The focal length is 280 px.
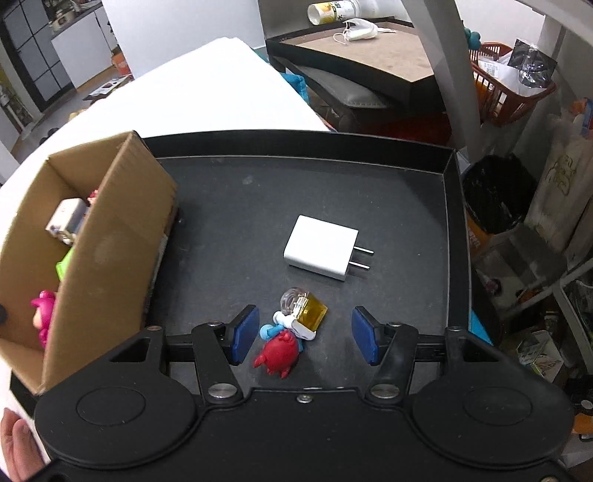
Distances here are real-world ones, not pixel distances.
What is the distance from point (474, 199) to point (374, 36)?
0.44 m

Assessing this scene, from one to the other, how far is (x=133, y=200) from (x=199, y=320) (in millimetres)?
108

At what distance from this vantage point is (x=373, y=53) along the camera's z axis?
0.45 metres

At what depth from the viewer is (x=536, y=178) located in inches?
18.87

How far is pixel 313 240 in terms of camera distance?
20.3 centimetres

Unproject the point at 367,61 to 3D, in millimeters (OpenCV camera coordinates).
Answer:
(118, -342, 423)

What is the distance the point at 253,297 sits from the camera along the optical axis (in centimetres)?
21.0

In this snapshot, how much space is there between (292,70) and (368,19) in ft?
1.16

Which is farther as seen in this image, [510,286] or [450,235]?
[510,286]

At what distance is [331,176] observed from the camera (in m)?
0.25

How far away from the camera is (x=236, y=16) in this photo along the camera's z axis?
1.11 meters

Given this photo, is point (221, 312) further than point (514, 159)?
No

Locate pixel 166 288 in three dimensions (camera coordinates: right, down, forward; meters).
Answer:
(-0.122, 0.038, 0.220)

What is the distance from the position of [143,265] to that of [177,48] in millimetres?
1559

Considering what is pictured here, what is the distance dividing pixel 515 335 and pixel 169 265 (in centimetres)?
63.8

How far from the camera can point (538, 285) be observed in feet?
1.88

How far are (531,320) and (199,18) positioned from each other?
188.0 cm

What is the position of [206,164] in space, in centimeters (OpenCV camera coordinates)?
(-10.8, -8.8, 28.1)

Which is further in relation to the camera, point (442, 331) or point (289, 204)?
point (289, 204)

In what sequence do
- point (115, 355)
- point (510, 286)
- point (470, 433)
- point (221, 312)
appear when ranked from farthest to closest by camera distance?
point (510, 286)
point (221, 312)
point (115, 355)
point (470, 433)

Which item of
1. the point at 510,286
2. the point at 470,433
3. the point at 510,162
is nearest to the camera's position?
the point at 470,433

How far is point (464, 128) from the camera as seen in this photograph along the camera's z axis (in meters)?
0.36

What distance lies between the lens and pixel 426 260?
8.20 inches
